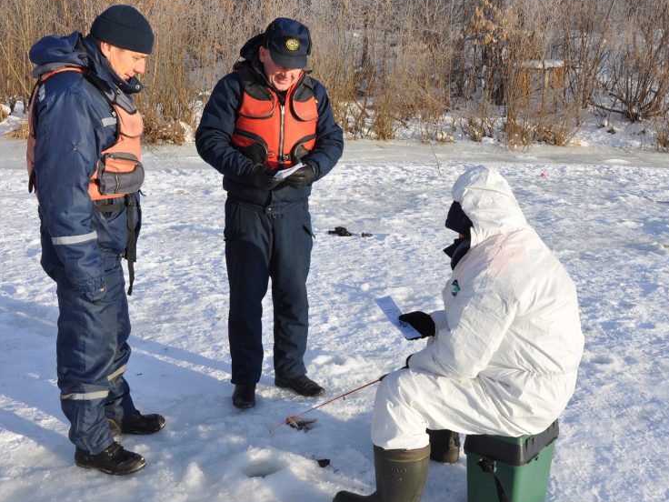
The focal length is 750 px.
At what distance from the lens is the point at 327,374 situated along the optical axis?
160 inches

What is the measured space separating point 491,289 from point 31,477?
2011 millimetres

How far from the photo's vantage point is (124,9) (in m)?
2.93

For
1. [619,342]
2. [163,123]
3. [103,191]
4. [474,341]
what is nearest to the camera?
[474,341]

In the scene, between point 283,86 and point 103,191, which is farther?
point 283,86

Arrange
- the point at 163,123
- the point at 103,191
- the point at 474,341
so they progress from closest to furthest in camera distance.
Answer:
the point at 474,341 < the point at 103,191 < the point at 163,123

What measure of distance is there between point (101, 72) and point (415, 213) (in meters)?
5.12

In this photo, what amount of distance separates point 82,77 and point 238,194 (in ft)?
3.16

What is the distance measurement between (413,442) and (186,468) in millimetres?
1076

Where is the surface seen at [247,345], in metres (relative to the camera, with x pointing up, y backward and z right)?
(-0.46, -3.66, -0.42)

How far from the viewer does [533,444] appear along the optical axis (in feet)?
8.68

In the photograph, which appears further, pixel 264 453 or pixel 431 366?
pixel 264 453

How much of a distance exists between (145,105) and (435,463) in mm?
10563

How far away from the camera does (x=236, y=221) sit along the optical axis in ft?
11.8

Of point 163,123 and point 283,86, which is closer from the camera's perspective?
point 283,86

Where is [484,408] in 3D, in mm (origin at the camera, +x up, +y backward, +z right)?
(-537, -2545, 510)

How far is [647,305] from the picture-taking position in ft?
16.4

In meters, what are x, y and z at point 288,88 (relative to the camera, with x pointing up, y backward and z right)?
(0.77, -3.59, -0.22)

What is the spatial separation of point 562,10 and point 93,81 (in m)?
13.5

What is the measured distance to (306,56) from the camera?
3.59 metres

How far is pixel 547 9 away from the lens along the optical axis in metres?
13.7

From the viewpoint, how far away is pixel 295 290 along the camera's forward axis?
3.72 metres

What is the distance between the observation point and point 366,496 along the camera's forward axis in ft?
9.17
